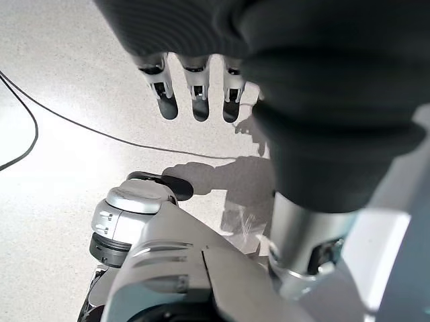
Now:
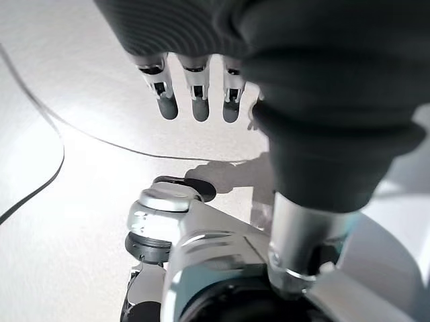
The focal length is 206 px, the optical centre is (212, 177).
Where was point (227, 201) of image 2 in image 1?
[204, 201]
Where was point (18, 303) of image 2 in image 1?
out of view
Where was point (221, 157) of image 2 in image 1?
[200, 156]
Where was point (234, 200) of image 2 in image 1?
[212, 200]
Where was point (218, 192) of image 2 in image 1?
[195, 191]
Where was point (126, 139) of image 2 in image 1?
[101, 129]
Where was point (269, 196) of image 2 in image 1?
[246, 198]
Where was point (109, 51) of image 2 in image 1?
[88, 35]
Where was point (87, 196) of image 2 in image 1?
[52, 187]
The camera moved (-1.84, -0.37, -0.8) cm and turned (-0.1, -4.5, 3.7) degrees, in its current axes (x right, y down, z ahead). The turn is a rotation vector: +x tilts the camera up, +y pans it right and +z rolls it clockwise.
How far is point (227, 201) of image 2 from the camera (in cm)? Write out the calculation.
Same point in image 1: (204, 201)
Lens distortion: small
With the camera's turn undone = (204, 201) rotated by (0.1, 4.5, -3.7) degrees = (222, 201)
Parallax in x = 222 - 227 = -5 px, too small to triangulate
Depth by eye: about 70.9 cm
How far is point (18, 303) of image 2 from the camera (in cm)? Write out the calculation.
Same point in image 1: out of view, so can't triangulate
Depth by eye: about 59.0 cm
